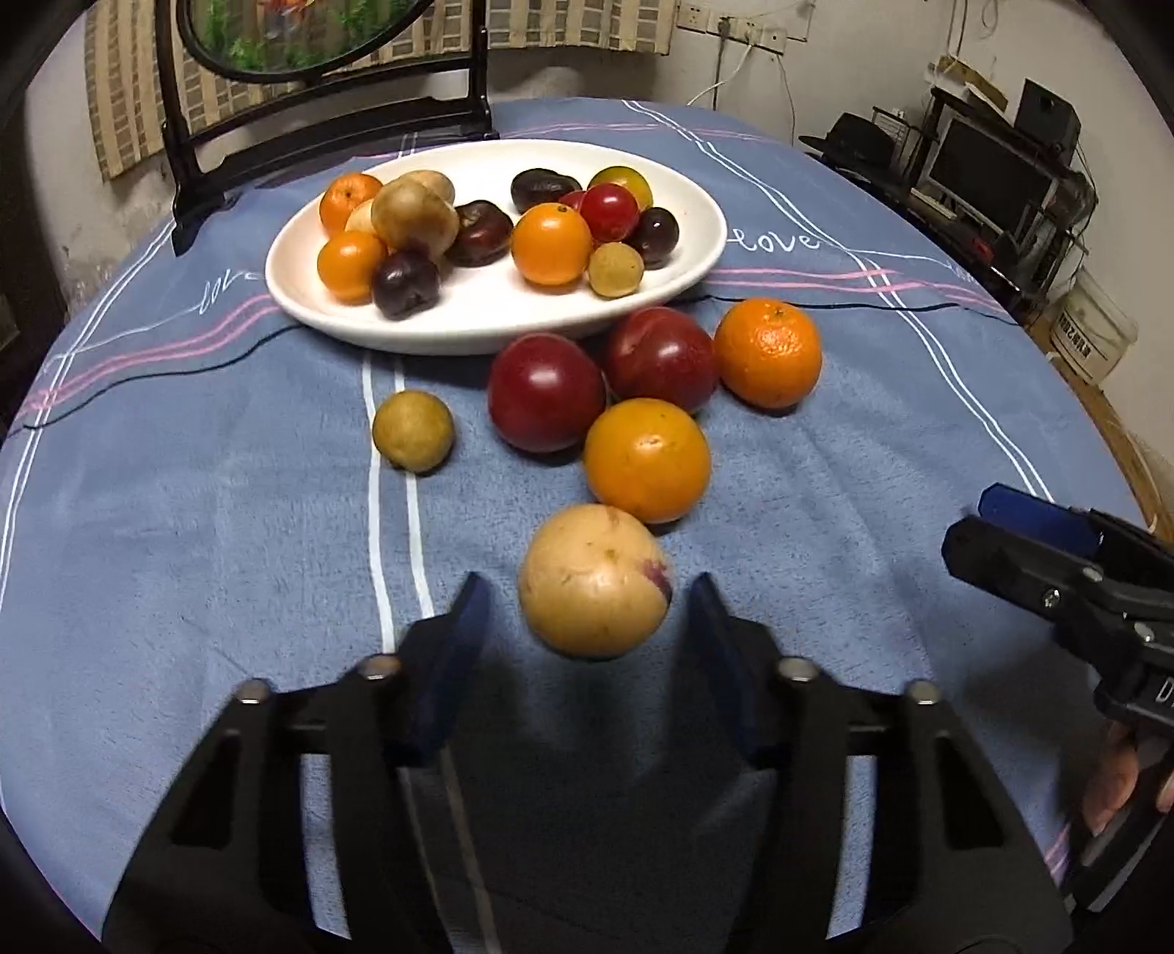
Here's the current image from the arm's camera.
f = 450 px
With only the camera's flash as light, would the pale yellow fruit seen at (595, 580) receive more flash light than the mandarin seen at (769, 353)?
Yes

If you average the pixel positions of the small tan fruit seen at (413, 430) and the pale yellow fruit seen at (595, 580), is the result to the right or left of the pale yellow fruit seen at (595, 580)?
Left

Suppose each object is pasted where the other one was. Is the small tan fruit seen at (413, 430) now to the left or right of the mandarin seen at (769, 353)?
Right

Printing this photo line by line beginning at the top, would the pale yellow fruit seen at (595, 580) start printing later than the small tan fruit seen at (413, 430)?
Yes

In a depth map coloured red for near and blue for far, would the pale yellow fruit seen at (595, 580) be bluer than the mandarin seen at (769, 353)?
No

